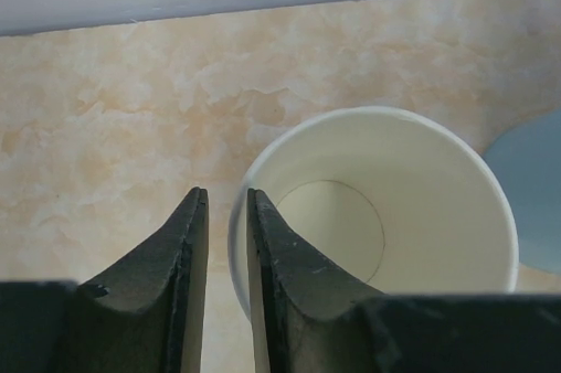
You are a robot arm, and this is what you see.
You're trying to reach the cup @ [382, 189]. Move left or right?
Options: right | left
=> right
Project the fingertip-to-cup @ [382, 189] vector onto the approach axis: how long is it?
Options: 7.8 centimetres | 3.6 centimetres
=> 3.6 centimetres
